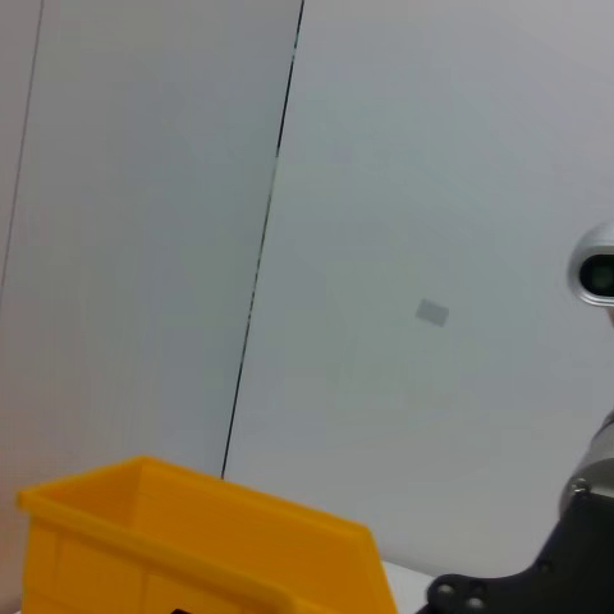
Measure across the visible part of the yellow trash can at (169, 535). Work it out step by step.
Real span ≈ 21.7 cm
Edge pixels: (28, 535), (370, 535)
Span in pixels = 370 - 28 = 342 px
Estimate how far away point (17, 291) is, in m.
0.525
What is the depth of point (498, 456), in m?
0.785
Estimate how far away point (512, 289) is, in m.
0.778
